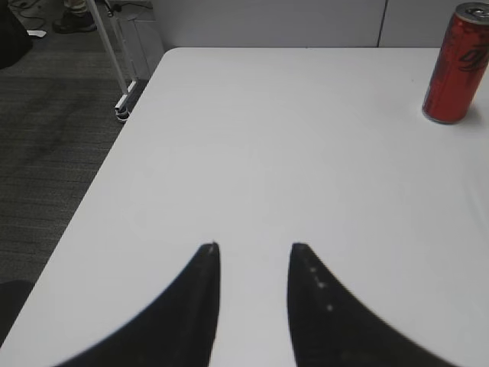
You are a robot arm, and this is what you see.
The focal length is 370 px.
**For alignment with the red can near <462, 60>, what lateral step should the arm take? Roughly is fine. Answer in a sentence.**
The left/right gap between the gripper fingers and the red can near <462, 60> measures 25cm to the right.

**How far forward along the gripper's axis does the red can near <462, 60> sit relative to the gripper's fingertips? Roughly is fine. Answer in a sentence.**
In the gripper's forward direction, the gap from the tips to the red can near <462, 60> measures 37cm.

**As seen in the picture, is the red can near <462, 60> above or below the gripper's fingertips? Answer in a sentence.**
In the picture, the red can near <462, 60> is above the gripper's fingertips.

